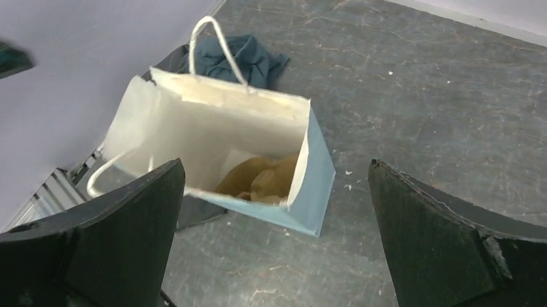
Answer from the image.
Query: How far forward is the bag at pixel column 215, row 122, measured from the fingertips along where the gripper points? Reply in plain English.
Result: Approximately 22.4 centimeters.
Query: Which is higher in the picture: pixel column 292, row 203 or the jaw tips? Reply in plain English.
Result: In the picture, the jaw tips appear higher than pixel column 292, row 203.
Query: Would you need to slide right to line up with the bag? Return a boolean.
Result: False
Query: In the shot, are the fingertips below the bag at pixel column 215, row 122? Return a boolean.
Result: True.
